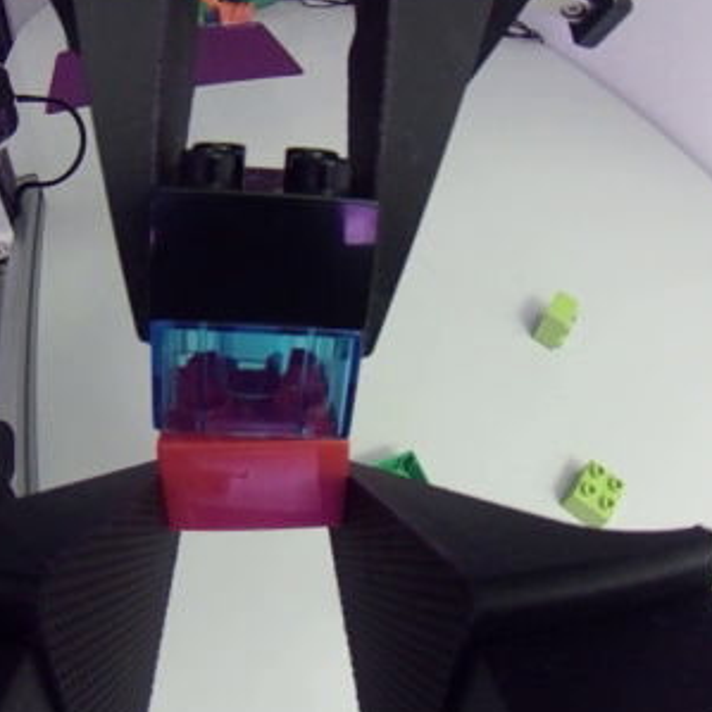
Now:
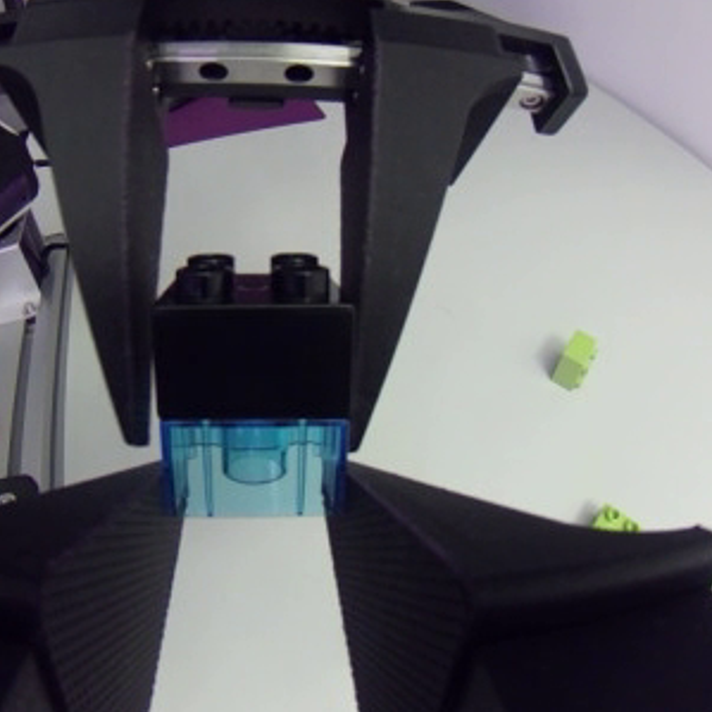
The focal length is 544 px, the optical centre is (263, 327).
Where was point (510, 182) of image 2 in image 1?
[489, 147]
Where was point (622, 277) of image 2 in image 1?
[599, 246]
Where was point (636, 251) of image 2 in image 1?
[613, 222]
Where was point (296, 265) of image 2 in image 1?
moved
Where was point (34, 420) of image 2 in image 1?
[8, 364]
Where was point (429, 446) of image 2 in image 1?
[415, 398]
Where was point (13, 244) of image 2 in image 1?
out of view
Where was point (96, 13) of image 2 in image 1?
moved
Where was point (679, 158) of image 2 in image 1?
[654, 139]
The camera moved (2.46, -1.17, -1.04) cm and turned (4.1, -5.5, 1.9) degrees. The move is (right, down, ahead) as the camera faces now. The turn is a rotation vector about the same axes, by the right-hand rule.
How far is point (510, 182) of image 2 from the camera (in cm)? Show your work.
Same point in image 1: (489, 147)
Lens distortion: too large to triangulate
Estimated depth ≈ 55.8 cm
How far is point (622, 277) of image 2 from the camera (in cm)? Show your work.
Same point in image 1: (599, 246)
Lens distortion: too large to triangulate
Estimated depth ≈ 43.4 cm
